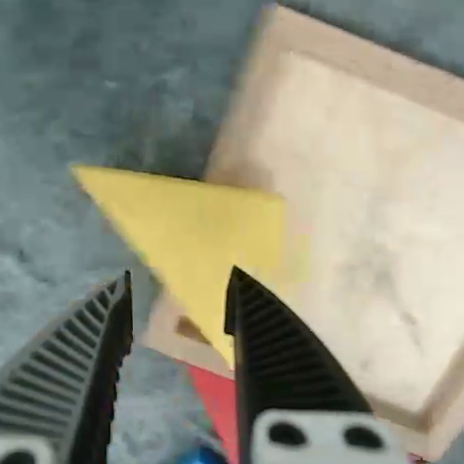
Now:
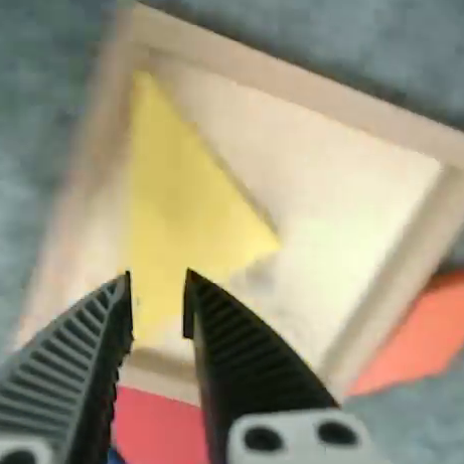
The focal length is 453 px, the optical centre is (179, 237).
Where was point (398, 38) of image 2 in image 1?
out of view
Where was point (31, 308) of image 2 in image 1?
[163, 303]
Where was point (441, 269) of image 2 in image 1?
out of view
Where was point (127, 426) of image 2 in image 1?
[233, 439]
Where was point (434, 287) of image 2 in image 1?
out of view
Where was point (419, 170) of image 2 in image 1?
out of view
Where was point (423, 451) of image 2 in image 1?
out of view
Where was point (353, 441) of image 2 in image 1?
on the gripper
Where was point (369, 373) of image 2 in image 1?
out of view
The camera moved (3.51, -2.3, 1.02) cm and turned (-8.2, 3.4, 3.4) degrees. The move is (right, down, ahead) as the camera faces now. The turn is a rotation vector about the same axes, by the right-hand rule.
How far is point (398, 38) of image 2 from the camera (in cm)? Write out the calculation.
Same point in image 1: out of view, so can't triangulate
Depth ≈ 12.1 cm
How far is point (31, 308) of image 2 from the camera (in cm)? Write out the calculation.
Same point in image 1: (163, 303)
Lens distortion: small
With the camera's turn undone = (163, 303) rotated by (8.2, -3.4, -3.4) degrees = (138, 239)
Shift in x = 138 − 31 = 107 px
Pixels from centre = 138 − 179 = -41 px
Depth = (focal length × move right − pixels from centre × move ahead) / shift = (453 × 3.51 − (-41) × 1.02) / 107 = (1590.03 − (-41.82)) / 107 = 1631.85 / 107 = 15.3 cm
